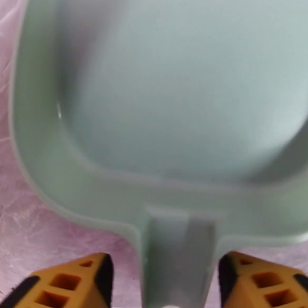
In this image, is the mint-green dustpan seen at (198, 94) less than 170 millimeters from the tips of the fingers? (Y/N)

Y

